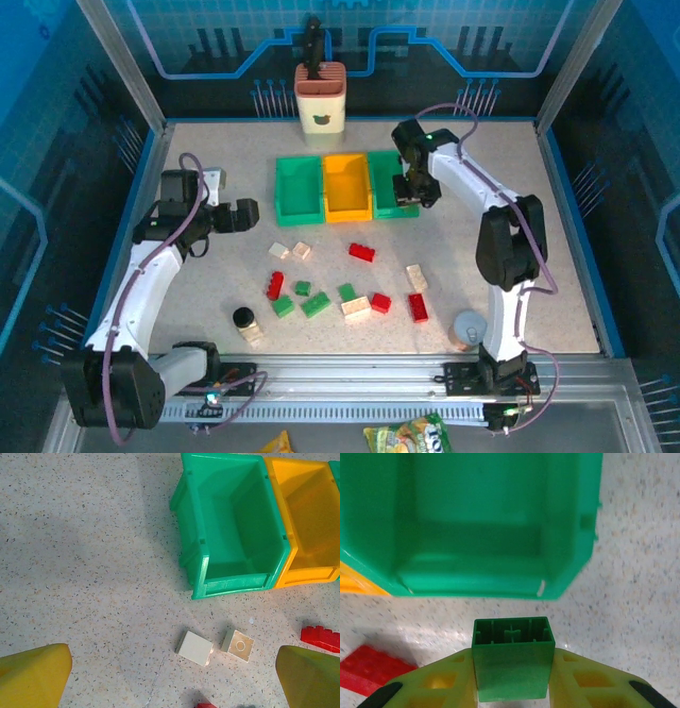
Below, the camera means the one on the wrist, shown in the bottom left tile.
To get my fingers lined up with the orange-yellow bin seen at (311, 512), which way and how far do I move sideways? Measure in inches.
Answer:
right: 8.9 in
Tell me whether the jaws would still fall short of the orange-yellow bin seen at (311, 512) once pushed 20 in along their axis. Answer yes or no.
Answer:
no
